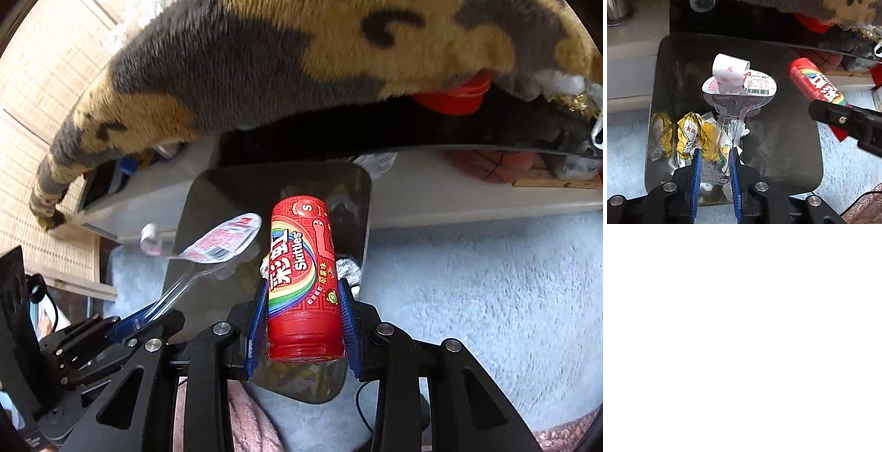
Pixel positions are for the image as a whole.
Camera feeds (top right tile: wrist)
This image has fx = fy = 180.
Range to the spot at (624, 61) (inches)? 7.6 inches or so.
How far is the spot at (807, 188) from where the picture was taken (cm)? Somewhere near 17.8 centimetres.
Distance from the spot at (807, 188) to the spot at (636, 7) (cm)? About 33.1 centimetres.
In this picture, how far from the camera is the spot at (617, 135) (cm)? Depth: 31.7 centimetres.
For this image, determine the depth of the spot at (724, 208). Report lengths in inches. 13.7 inches from the camera.
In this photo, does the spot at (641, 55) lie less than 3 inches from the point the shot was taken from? no
